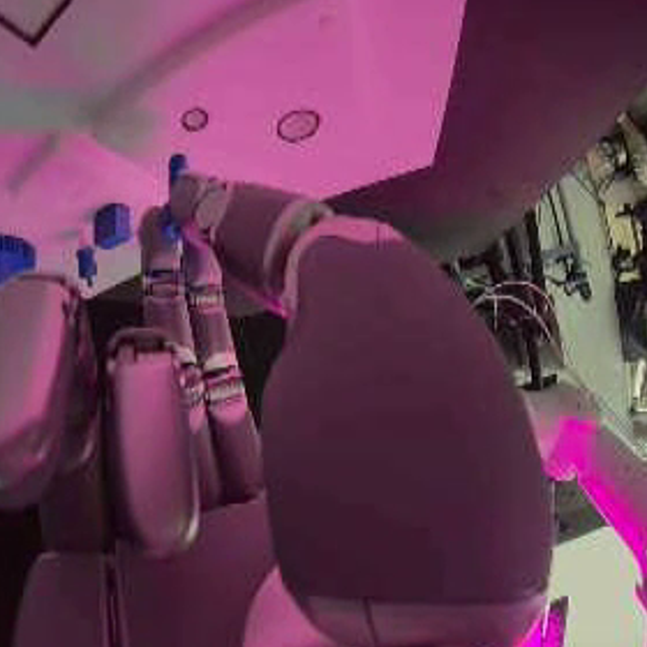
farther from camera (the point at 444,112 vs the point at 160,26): the point at 444,112
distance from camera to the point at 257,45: 94 mm
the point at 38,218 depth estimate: 137 mm
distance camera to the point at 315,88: 126 mm
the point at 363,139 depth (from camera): 179 mm
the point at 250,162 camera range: 164 mm
